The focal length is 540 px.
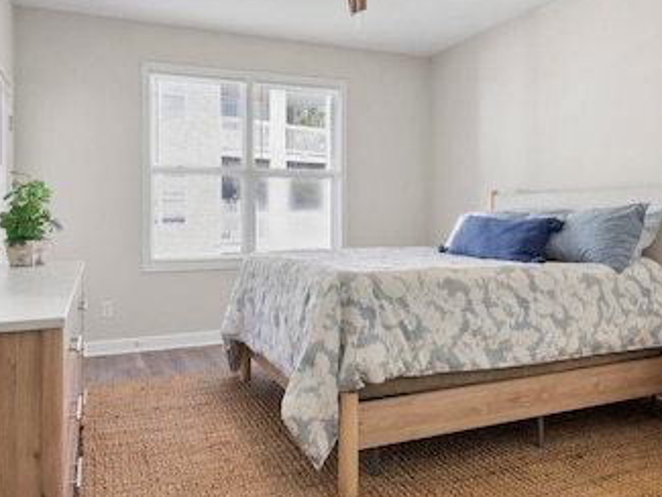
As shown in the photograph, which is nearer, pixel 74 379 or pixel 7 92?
pixel 74 379

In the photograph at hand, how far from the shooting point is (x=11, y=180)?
11.9 feet

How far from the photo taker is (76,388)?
2134 millimetres

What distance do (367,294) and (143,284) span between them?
8.89ft

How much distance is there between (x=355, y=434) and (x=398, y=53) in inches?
160

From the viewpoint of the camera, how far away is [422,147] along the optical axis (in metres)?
5.40

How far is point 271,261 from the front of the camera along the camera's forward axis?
3009mm

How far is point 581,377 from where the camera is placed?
2722mm

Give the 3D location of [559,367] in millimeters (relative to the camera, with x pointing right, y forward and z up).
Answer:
(1075, 2678, -560)

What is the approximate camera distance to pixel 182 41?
14.3ft

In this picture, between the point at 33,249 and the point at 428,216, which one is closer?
the point at 33,249

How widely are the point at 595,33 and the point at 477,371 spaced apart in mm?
2569

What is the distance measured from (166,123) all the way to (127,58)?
58 centimetres

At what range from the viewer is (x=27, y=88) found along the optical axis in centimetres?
389

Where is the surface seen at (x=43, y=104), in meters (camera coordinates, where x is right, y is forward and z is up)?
(-2.18, 3.94, 1.09)

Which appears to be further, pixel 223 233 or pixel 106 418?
pixel 223 233

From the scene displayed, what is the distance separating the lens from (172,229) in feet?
14.8

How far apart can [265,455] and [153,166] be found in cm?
272

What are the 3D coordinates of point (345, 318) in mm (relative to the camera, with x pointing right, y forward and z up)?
(50, 2171, -274)

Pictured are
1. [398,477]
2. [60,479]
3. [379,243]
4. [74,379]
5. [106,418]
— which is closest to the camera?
[60,479]

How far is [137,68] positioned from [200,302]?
1975mm

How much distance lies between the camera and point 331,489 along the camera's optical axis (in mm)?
2236

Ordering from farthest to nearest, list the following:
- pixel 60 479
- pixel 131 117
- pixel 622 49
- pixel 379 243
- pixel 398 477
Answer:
pixel 379 243
pixel 131 117
pixel 622 49
pixel 398 477
pixel 60 479
